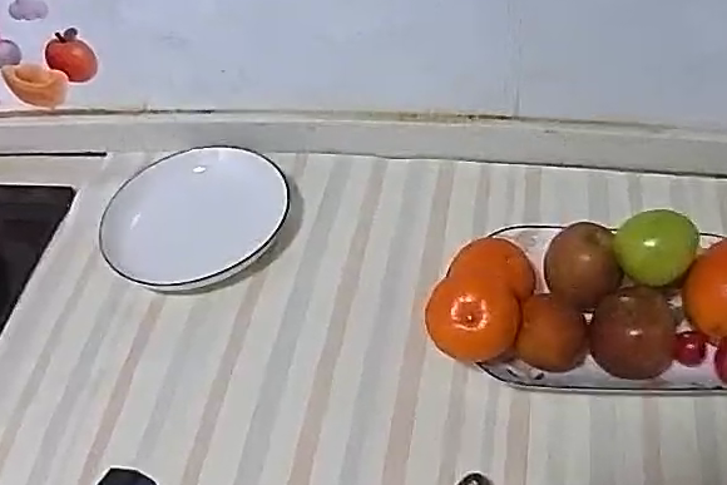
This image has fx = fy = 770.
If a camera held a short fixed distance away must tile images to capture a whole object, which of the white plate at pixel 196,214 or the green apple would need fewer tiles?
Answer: The green apple
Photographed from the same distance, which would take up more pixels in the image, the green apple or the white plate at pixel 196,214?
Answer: The white plate
